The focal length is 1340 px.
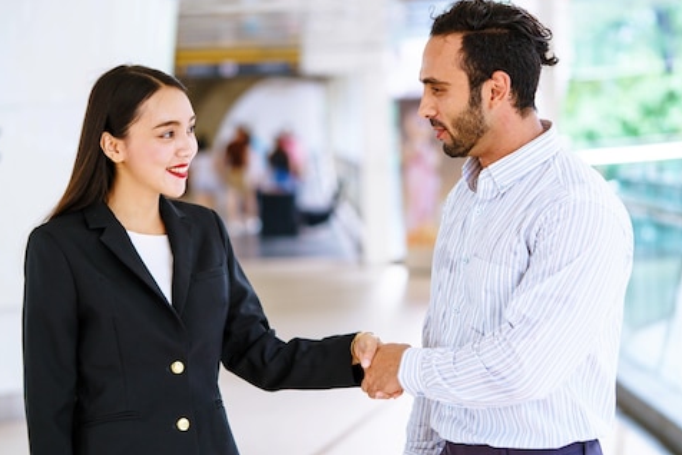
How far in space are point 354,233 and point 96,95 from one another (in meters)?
20.0

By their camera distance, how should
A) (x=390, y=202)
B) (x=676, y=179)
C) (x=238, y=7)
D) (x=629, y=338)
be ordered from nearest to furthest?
(x=629, y=338)
(x=676, y=179)
(x=390, y=202)
(x=238, y=7)

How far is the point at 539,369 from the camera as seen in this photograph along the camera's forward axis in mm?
2397

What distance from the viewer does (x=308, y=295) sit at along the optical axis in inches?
544

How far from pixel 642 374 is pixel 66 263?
6.58 metres

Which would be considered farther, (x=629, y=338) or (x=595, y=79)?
(x=595, y=79)

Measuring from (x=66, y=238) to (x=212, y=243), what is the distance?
1.10 ft

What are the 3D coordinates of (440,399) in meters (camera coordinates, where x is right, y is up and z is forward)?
(0.19, -0.32, 2.48)

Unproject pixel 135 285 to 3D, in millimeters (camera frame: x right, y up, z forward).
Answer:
(-408, -115, 2658)

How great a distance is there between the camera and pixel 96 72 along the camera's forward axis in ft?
25.6

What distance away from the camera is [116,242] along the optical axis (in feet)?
8.70

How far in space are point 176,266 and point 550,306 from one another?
78 cm

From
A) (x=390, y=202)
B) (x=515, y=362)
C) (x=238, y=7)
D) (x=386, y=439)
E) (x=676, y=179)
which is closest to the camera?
(x=515, y=362)

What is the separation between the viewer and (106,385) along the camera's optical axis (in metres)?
2.61

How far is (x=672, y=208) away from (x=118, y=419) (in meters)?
6.19

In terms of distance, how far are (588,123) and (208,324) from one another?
64.3ft

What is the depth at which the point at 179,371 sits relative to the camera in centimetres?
265

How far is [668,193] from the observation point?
8.39m

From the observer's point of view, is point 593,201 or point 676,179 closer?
point 593,201

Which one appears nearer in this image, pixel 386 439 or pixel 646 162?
pixel 386 439

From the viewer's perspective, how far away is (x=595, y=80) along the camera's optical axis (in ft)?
68.8

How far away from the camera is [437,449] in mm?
2850

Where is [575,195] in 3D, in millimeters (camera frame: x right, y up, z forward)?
(426, 59, 2438)
